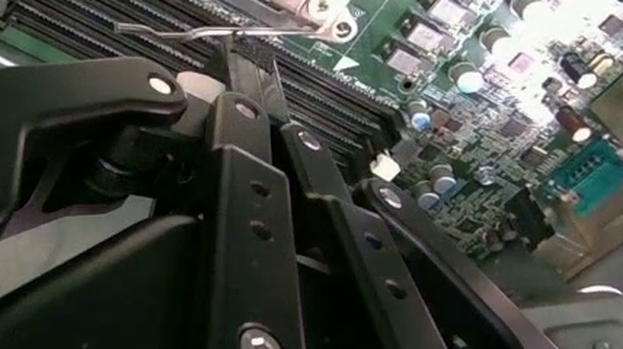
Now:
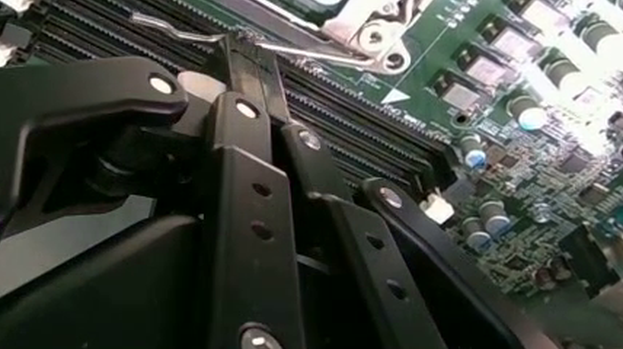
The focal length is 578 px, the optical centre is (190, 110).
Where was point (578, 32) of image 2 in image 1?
[508, 1]
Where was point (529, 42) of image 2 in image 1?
[463, 10]
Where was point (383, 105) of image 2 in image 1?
[335, 72]
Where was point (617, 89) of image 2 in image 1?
[548, 55]
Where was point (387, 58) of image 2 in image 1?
[336, 27]
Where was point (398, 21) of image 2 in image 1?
out of view
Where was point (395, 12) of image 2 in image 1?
out of view
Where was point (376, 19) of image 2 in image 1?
out of view
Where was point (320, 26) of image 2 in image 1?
out of view
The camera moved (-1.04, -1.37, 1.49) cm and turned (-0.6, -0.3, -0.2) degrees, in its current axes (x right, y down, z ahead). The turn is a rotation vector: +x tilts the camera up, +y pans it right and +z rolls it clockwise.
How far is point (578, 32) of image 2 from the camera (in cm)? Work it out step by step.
Match in image 1: (508, 1)
Lens distortion: small
With the camera's turn undone = (508, 1) rotated by (0.6, 0.3, 0.2) degrees = (513, -4)
Shift in x = 513 − 578 = -65 px
Pixels from centre = 513 − 190 = 323 px
Depth = (focal length × move right − pixels from centre × move ahead) / shift = (578 × (-1.04) − 323 × 1.49) / (-65) = (-601.12 − 481.27) / (-65) = -1082.39 / (-65) = 16.7 cm
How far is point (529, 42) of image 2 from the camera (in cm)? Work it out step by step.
Match in image 1: (463, 10)
Lens distortion: small
With the camera's turn undone = (463, 10) rotated by (0.6, 0.3, 0.2) degrees = (468, 4)
Shift in x = 468 − 529 = -61 px
Pixels from centre = 468 − 190 = 278 px
Depth = (focal length × move right − pixels from centre × move ahead) / shift = (578 × (-1.04) − 278 × 1.49) / (-61) = (-601.12 − 414.22) / (-61) = -1015.34 / (-61) = 16.6 cm
